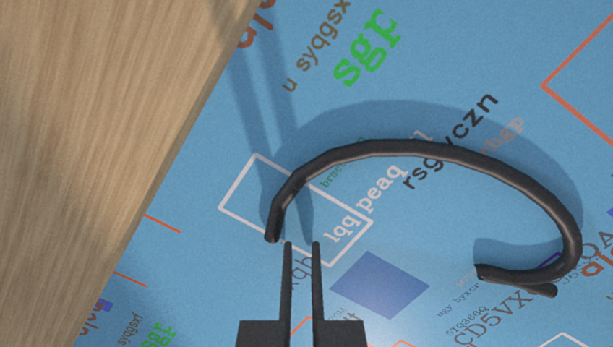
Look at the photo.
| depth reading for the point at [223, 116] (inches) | 5.2 |
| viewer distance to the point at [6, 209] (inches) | 6.2 |
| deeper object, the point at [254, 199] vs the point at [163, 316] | point at [163, 316] |
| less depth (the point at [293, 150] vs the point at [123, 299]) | point at [293, 150] |
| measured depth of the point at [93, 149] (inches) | 5.6 |
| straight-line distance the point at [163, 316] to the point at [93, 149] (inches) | 3.7 |
